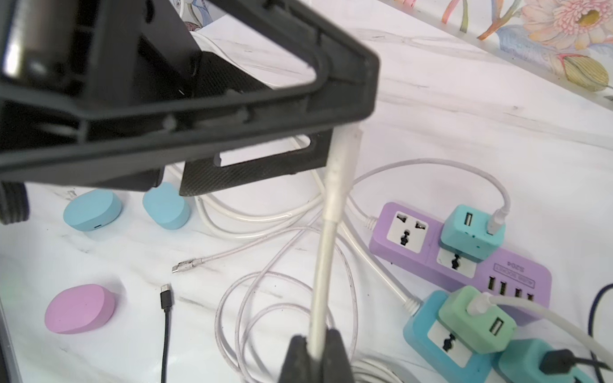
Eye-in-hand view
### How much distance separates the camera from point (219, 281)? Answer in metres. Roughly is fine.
0.32 metres.

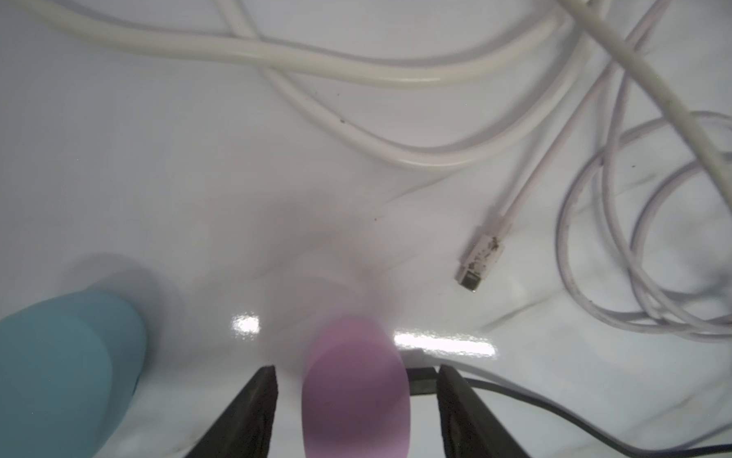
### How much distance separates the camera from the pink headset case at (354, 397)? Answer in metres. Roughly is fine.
0.09 metres.

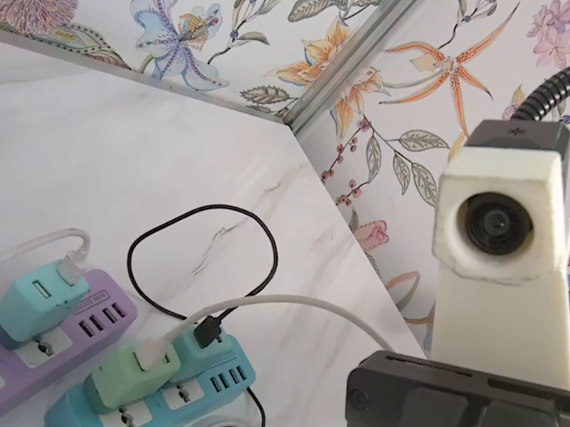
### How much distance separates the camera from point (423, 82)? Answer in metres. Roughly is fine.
0.84 metres.

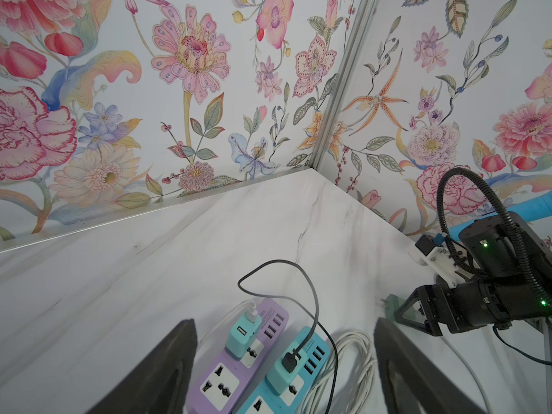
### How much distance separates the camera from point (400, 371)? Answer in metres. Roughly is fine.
0.08 metres.

